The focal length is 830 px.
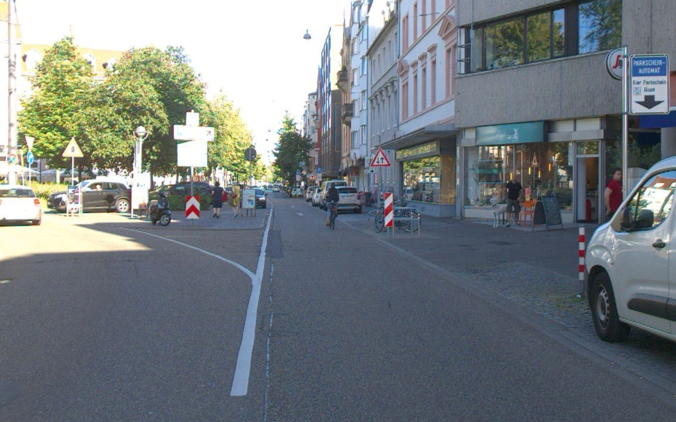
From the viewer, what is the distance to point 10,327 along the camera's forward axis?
29.7 ft

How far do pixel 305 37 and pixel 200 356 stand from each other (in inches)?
1366

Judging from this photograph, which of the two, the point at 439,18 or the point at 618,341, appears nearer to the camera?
the point at 618,341

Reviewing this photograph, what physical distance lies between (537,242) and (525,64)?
11.7 metres

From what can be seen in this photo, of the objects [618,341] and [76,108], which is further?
[76,108]

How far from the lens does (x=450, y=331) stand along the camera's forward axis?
344 inches

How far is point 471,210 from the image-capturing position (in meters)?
33.5

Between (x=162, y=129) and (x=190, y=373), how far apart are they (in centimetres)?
4507

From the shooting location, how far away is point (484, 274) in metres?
14.2

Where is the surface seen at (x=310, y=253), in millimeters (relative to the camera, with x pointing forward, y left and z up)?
(18799, 613, -903)

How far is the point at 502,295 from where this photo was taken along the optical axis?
37.7ft

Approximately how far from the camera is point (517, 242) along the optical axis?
67.2 ft

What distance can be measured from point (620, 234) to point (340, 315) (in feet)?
10.8

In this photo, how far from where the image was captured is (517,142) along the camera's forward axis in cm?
3384

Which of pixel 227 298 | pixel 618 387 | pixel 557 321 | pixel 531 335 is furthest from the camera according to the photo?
pixel 227 298

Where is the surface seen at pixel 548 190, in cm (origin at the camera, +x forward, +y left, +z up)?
(3017, -763, 70)

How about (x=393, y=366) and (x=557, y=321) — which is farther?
(x=557, y=321)

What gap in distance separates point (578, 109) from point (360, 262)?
14.7 m

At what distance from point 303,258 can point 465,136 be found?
17.9 metres

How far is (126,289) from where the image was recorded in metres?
12.2

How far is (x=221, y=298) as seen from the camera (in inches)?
439

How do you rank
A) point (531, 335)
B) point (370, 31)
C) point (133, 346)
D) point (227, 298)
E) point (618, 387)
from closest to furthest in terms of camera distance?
1. point (618, 387)
2. point (133, 346)
3. point (531, 335)
4. point (227, 298)
5. point (370, 31)

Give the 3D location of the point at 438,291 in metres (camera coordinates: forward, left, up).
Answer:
(12.00, -1.44, -1.10)
